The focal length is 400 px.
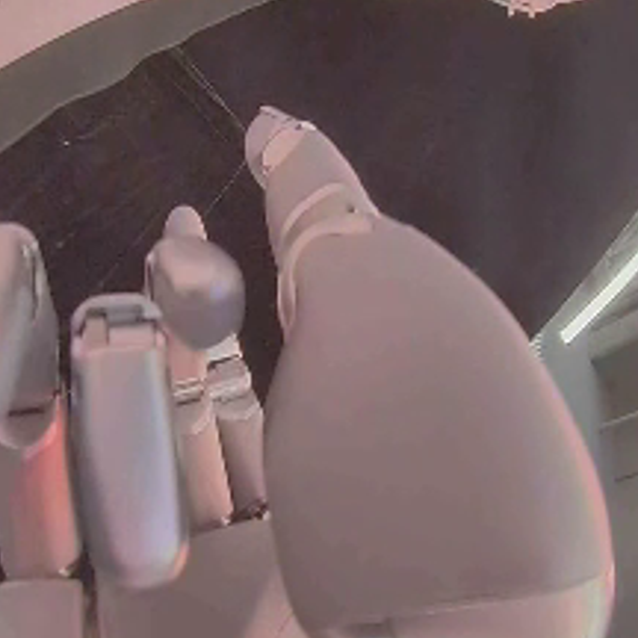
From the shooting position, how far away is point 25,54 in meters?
0.179

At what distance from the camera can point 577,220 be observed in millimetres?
961

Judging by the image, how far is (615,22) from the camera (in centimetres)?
68.0

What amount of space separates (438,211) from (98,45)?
35.84 inches

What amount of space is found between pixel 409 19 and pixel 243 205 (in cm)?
51.5

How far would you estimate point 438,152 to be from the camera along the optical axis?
931 millimetres

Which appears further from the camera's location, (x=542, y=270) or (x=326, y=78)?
(x=542, y=270)

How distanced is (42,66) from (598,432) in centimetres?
287.7

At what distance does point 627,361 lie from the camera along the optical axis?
7.608 feet

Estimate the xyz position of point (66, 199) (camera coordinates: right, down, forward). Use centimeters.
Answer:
(-41.6, -15.3, 56.7)

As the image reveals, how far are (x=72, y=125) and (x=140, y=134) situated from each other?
147 mm

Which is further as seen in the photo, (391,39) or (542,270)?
(542,270)

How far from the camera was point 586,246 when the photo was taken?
3.267 ft

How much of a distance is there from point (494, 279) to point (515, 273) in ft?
0.211

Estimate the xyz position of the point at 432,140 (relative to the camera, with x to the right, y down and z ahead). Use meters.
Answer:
(0.281, -0.347, 0.918)

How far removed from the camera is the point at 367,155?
95.5cm

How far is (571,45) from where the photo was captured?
737 mm

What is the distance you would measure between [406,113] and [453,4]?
0.236 metres

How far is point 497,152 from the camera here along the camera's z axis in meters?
0.908

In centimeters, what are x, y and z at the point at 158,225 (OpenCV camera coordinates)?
(-31.3, -14.2, 73.0)
